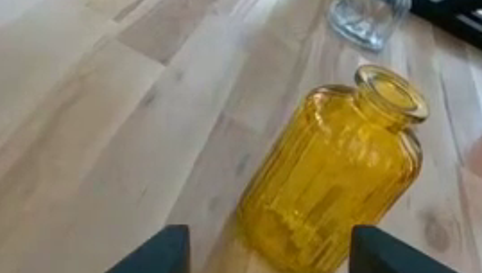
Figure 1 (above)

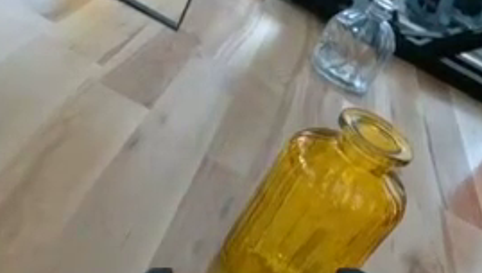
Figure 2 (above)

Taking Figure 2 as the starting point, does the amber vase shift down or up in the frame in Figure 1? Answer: up
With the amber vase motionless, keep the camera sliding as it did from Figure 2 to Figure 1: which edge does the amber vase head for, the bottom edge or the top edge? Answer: the top edge
